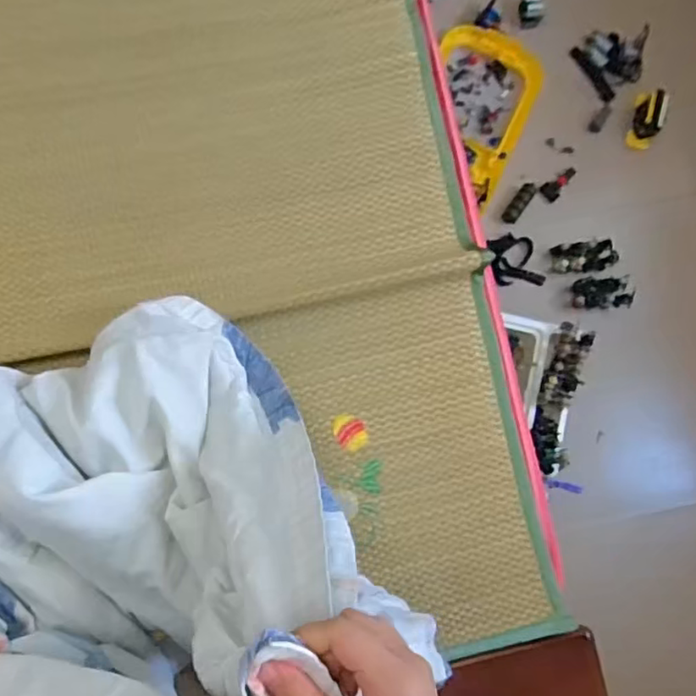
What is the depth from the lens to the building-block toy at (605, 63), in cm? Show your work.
Opposite edges: (583, 74), (650, 28)
True size across the view ≈ 16.1 cm
Size in pixels = √((650 − 583)² + (74 − 28)²) = 81 px
Focal length ≈ 610 px
Distance = focal length × true size ÷ size in pixels = 610 × 16.1 ÷ 81 = 121.2 cm
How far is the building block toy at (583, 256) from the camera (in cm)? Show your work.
Opposite edges: (550, 261), (618, 253)
True size across the view ≈ 13.2 cm
Size in pixels = √((618 − 550)² + (261 − 253)²) = 68 px
Distance = focal length × true size ÷ size in pixels = 610 × 13.2 ÷ 68 = 118.4 cm
